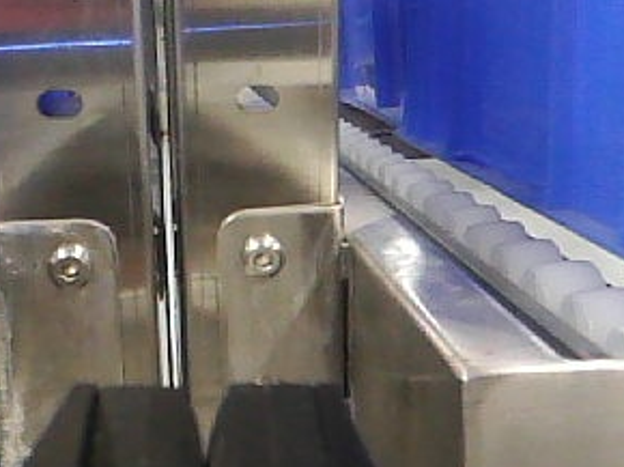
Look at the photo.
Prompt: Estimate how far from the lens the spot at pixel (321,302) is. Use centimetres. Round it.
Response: about 32cm

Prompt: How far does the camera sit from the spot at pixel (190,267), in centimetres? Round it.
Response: about 30cm

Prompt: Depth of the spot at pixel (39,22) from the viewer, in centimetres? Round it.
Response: about 27cm

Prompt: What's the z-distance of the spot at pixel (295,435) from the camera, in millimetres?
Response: about 96mm

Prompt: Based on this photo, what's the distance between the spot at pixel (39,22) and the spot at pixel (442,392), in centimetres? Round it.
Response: about 14cm

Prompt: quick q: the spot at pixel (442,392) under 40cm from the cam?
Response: yep

